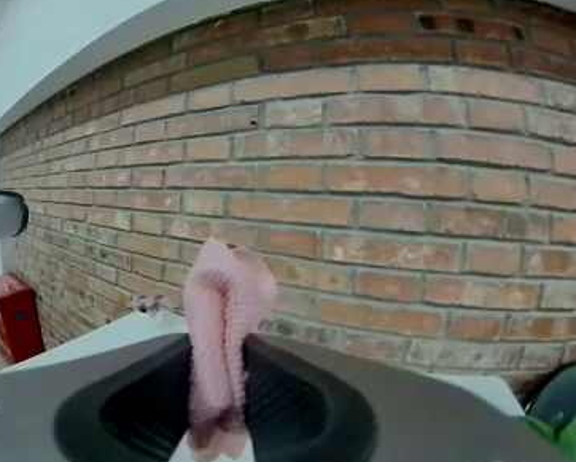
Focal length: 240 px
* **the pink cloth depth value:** 76 mm
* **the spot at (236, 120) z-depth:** 436 mm
